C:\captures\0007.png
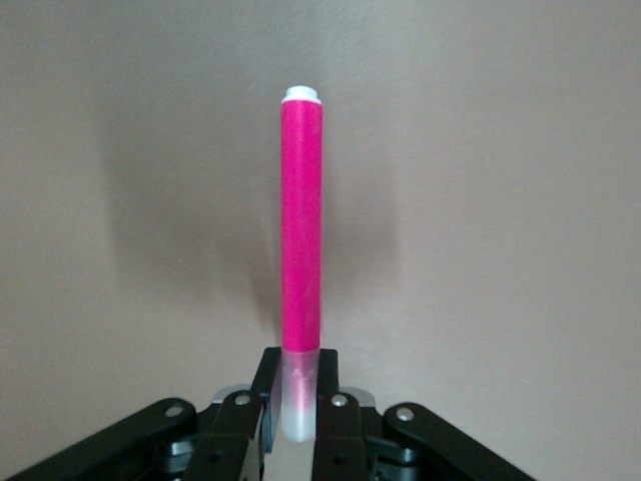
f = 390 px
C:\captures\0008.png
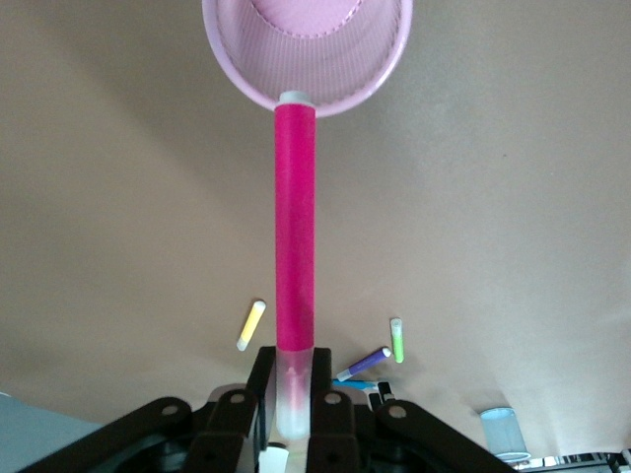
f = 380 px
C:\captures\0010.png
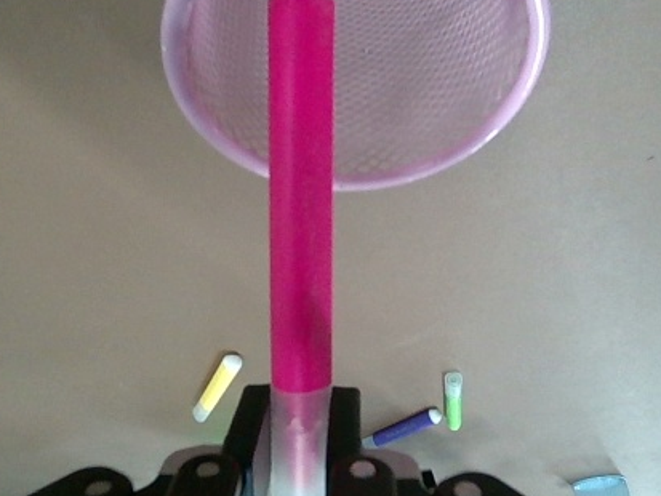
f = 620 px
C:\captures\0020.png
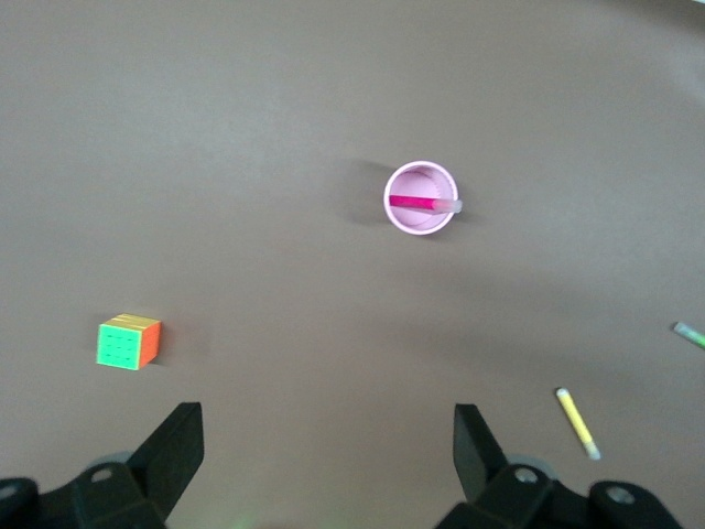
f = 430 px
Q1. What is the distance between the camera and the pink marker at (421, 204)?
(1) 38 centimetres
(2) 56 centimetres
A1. 2

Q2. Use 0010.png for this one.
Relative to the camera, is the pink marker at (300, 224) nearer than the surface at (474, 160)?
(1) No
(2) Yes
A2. 2

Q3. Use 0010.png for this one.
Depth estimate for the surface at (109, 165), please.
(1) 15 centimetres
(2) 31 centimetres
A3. 2

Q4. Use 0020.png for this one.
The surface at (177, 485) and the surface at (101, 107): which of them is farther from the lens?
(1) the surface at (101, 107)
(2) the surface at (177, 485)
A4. 1

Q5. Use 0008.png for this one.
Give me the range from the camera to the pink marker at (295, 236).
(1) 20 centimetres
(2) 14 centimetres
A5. 2

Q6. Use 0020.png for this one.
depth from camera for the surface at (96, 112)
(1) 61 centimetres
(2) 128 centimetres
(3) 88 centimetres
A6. 1

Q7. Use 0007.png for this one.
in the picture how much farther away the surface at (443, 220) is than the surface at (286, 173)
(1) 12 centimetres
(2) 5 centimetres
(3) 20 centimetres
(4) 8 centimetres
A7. 2

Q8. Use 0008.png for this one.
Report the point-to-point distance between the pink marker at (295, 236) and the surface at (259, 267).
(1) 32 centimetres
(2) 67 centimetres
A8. 1

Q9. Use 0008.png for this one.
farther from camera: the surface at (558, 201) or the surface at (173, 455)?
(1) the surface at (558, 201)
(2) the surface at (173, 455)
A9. 1

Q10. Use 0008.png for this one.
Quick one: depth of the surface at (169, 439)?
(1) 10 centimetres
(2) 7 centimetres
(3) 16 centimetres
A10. 1

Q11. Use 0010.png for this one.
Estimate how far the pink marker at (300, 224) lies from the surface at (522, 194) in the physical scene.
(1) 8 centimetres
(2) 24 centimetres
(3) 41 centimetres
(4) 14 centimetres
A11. 2

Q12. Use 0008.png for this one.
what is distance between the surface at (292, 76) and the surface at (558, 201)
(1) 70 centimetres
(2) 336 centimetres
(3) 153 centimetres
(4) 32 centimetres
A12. 4

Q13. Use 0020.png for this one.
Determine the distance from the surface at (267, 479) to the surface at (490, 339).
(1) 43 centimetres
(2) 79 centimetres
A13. 1

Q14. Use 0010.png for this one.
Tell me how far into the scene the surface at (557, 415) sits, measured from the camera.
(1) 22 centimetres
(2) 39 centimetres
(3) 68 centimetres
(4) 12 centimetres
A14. 3

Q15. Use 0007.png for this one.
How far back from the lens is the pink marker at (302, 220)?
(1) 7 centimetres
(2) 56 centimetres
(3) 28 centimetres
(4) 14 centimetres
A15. 4

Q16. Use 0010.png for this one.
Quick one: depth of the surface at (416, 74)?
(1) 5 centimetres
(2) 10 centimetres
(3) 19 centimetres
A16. 3

